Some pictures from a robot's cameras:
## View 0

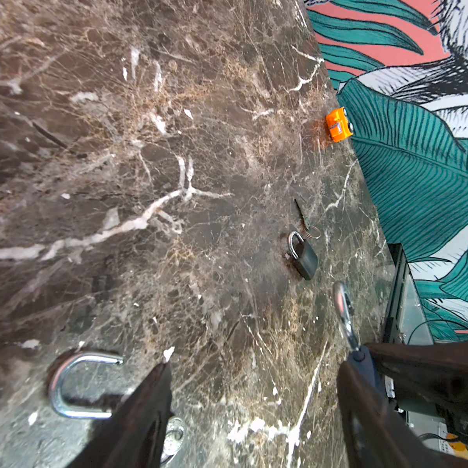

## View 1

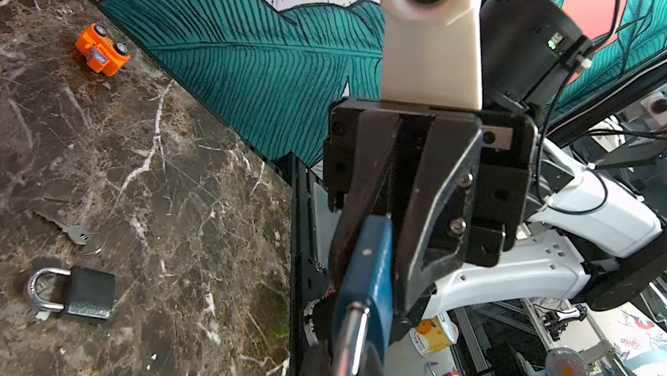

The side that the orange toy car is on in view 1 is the left.
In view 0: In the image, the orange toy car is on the right.
